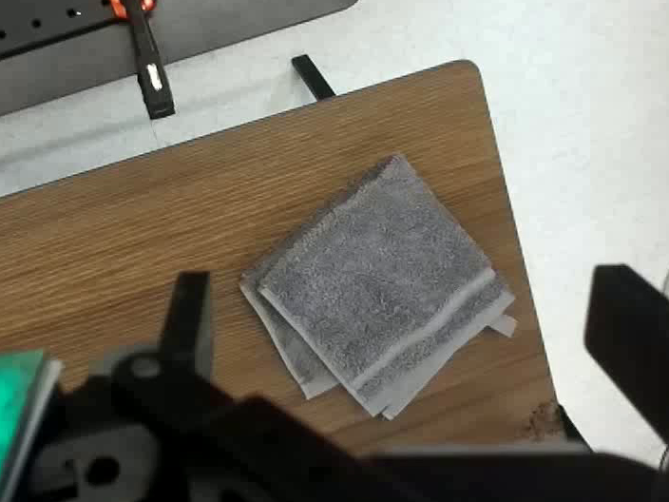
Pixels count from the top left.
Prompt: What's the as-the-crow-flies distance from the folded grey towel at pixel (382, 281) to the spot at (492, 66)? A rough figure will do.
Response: About 81 cm

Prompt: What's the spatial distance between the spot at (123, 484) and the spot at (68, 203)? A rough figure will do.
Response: About 49 cm

